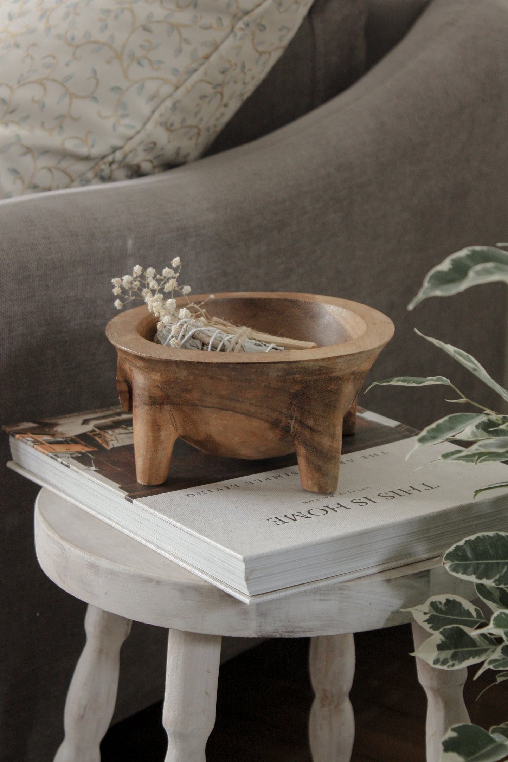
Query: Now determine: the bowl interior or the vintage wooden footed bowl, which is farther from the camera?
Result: bowl interior
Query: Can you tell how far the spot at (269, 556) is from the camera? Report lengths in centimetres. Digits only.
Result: 67.3
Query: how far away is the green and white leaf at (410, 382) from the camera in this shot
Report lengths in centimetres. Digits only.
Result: 76.6
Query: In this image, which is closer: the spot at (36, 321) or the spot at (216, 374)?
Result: spot at (216, 374)
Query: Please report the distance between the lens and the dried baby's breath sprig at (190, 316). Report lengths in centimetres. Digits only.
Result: 81.9
